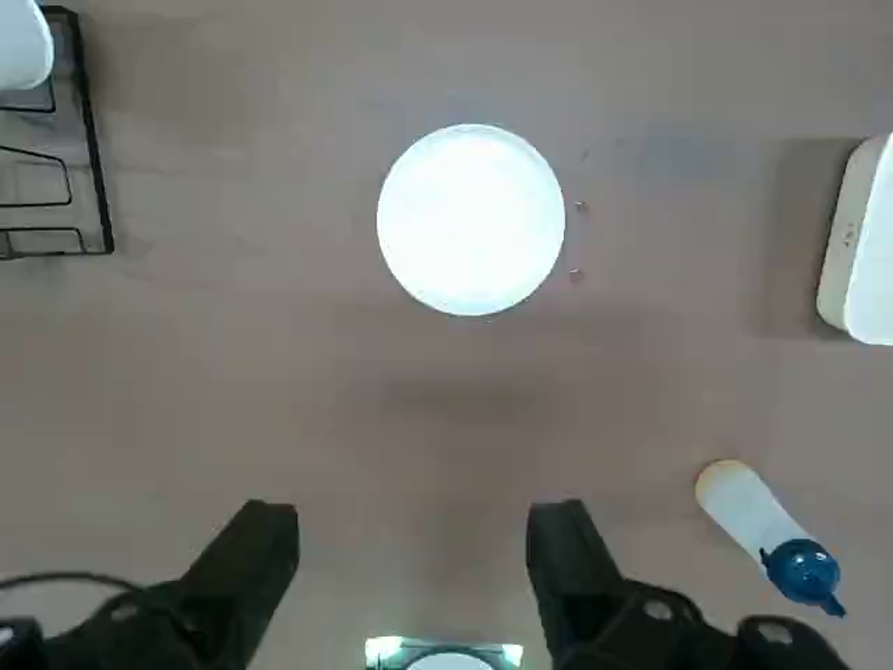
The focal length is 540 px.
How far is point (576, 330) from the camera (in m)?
0.576
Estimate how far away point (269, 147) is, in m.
0.535
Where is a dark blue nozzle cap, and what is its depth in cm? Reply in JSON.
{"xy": [801, 568], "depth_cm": 46.0}
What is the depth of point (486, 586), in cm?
65.8
